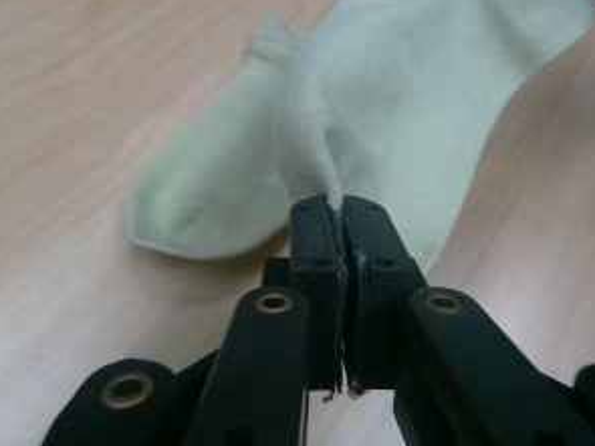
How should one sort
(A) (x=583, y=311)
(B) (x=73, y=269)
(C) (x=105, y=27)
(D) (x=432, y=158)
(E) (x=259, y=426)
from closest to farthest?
(E) (x=259, y=426), (D) (x=432, y=158), (B) (x=73, y=269), (A) (x=583, y=311), (C) (x=105, y=27)

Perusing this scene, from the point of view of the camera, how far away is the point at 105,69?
0.249 metres

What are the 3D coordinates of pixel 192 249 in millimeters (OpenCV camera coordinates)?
(-49, 12, 204)

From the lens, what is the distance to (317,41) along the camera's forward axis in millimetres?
127

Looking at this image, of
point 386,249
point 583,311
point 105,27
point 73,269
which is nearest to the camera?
point 386,249

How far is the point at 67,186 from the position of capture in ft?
0.690

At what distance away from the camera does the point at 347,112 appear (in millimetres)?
120

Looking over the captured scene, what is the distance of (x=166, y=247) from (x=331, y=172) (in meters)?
0.119

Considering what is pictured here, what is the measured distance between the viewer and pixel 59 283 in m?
0.188

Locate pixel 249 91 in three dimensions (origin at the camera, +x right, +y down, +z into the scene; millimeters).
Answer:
(-28, -76, 254)

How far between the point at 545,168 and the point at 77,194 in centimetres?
25.6

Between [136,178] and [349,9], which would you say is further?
[136,178]

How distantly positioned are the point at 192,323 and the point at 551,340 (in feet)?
0.542

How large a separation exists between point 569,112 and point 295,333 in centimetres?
29.5

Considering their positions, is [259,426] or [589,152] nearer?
[259,426]

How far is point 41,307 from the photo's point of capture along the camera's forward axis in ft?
0.597

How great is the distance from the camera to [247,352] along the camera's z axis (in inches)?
2.37

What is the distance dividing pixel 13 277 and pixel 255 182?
0.117 meters

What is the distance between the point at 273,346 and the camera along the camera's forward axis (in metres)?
0.061

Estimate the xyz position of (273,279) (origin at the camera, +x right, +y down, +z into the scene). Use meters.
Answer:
(-0.005, 0.011, 0.084)

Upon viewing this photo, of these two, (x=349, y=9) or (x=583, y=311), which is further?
(x=583, y=311)

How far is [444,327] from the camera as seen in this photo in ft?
0.215

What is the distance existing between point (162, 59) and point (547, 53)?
0.660ft
